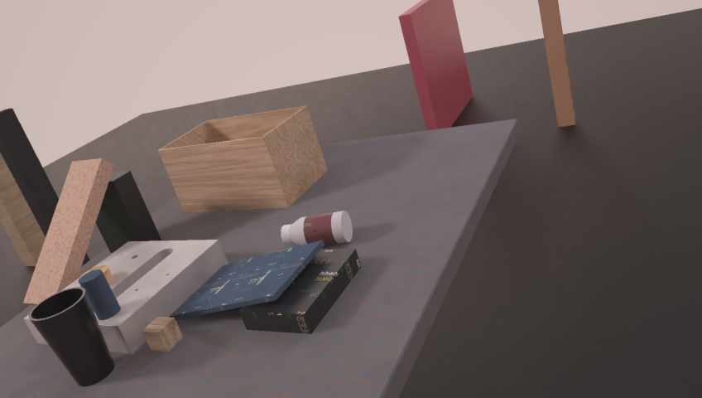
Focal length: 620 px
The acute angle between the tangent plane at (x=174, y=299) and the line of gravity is 0°.
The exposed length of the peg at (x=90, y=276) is 5.7 cm.
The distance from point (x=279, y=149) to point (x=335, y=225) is 25.1 cm.
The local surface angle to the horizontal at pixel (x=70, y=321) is 85°.
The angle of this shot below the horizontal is 22°.
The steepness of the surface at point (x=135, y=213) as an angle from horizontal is 90°.
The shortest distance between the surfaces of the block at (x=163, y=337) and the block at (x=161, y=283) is 2.4 cm.
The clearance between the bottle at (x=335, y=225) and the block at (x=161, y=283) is 9.6 cm.
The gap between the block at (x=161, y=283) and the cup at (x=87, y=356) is 1.2 cm.
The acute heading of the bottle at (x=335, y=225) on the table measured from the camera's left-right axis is 14°.
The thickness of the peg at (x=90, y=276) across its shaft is 3.0 cm.
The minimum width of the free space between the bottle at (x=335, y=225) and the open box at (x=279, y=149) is 14.9 cm.
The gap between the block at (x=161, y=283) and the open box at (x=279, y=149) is 17.9 cm.
